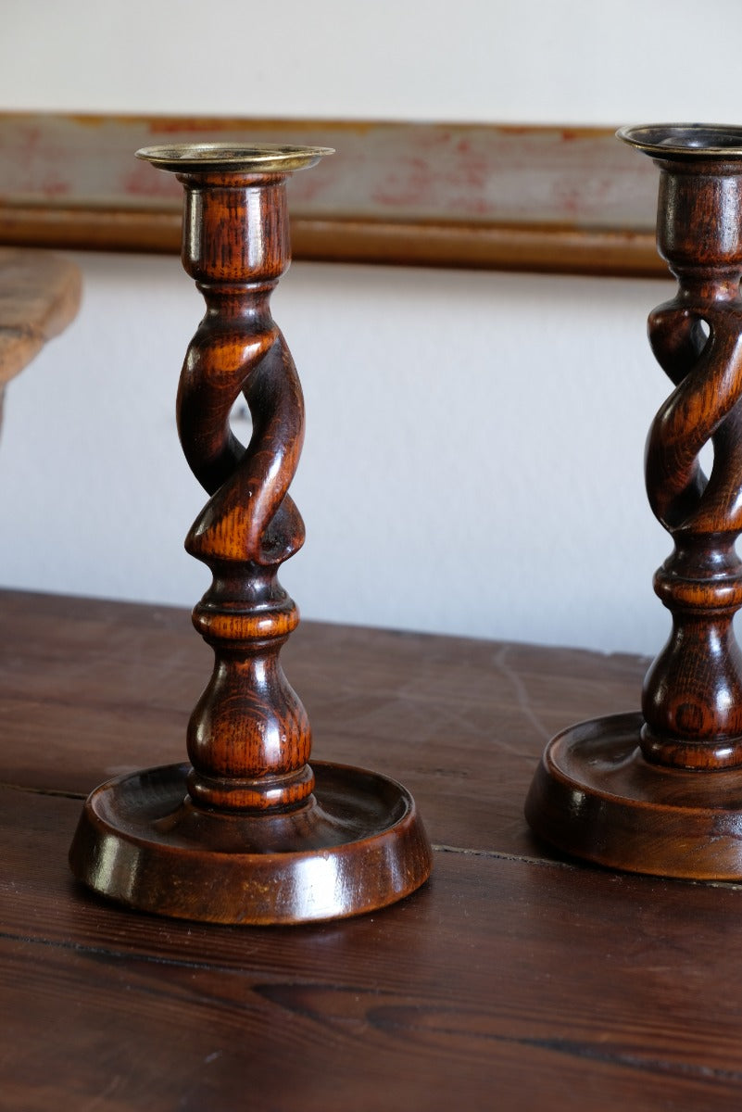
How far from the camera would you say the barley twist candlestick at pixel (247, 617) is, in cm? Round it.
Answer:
71 cm
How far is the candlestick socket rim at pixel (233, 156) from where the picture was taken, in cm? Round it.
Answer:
69 cm
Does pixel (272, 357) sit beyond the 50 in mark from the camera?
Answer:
no
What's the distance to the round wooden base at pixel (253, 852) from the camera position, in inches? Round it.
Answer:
28 in
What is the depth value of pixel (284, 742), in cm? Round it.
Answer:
72 cm
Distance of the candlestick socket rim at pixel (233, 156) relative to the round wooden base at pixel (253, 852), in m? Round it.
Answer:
0.22 m
